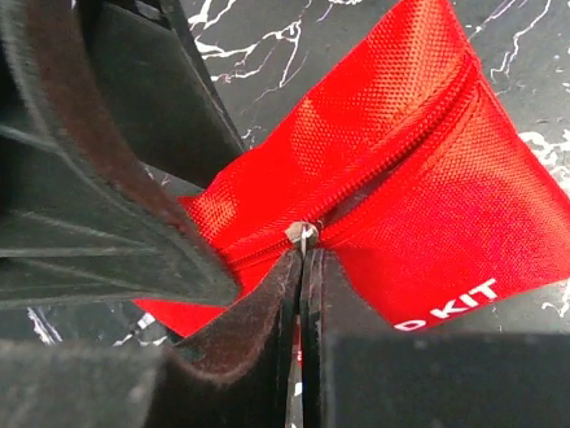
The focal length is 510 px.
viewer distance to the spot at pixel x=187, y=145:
0.188 meters
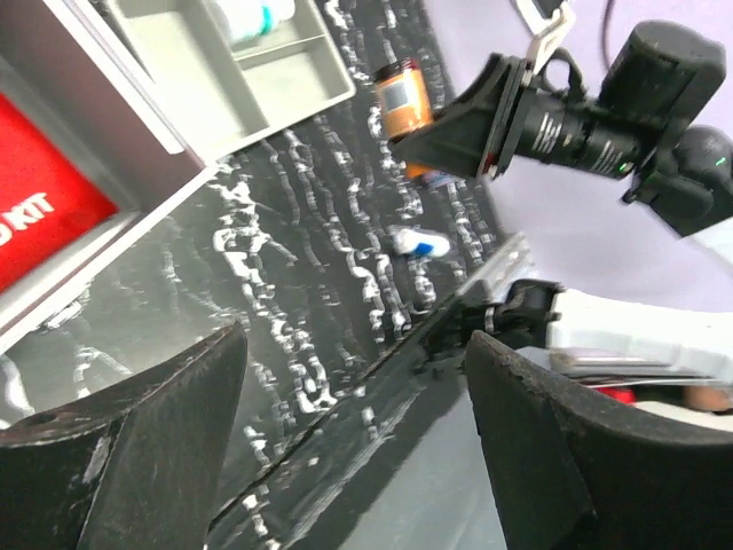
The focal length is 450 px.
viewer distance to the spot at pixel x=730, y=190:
0.346 meters
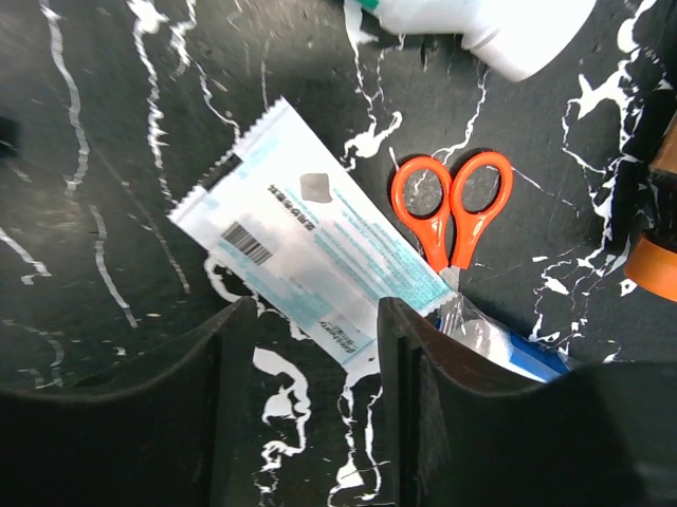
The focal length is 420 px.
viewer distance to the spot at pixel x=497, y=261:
0.170 meters
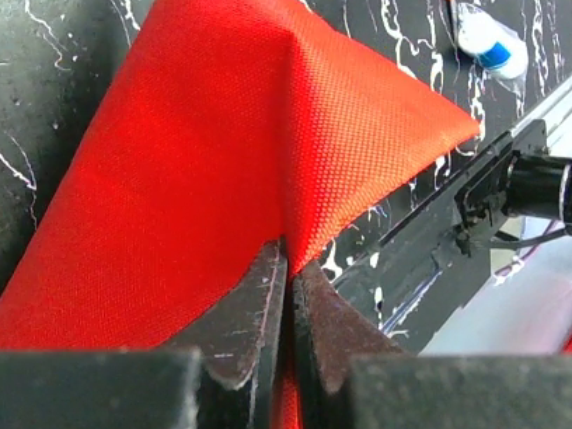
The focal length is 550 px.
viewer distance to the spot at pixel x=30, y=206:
0.222 meters
